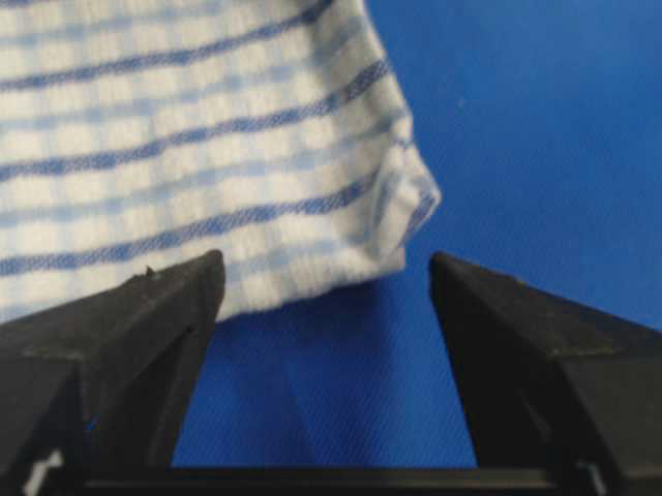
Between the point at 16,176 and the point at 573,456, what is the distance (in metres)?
0.152

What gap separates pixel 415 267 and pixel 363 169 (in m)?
0.032

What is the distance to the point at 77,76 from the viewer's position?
18.4cm

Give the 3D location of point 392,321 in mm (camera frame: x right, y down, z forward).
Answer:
(19, 21, 180)

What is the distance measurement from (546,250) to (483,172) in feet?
0.095

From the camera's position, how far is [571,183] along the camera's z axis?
0.631 ft

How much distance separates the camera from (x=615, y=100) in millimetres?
199

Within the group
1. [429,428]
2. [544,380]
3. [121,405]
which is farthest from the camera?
[429,428]

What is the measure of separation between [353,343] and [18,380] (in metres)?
0.102

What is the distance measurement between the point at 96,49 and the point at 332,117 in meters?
0.071

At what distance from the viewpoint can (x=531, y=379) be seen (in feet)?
0.325

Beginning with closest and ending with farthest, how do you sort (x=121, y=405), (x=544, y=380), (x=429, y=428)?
(x=544, y=380)
(x=121, y=405)
(x=429, y=428)

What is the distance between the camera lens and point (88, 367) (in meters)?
0.092

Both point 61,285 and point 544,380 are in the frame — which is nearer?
point 544,380

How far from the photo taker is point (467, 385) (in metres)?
0.135

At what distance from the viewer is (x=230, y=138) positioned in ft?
0.587

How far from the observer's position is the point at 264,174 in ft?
0.578

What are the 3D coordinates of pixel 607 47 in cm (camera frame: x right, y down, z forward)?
(8.9, -6.3, 20.3)

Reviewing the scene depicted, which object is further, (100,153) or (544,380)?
(100,153)

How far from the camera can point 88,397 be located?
9.3cm

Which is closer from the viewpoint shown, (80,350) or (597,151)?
(80,350)

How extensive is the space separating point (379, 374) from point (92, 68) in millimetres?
118

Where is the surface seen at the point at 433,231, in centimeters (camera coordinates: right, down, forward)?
(3.2, -0.4, 18.7)
